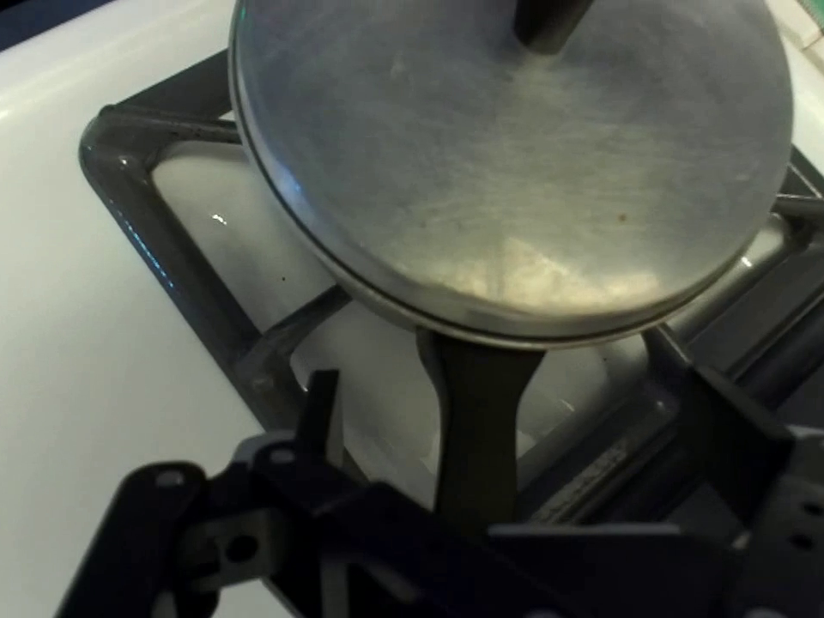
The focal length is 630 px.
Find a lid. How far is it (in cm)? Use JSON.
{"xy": [531, 190], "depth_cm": 15.9}
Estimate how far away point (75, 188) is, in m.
0.240
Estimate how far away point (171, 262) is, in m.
0.231
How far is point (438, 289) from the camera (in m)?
0.151
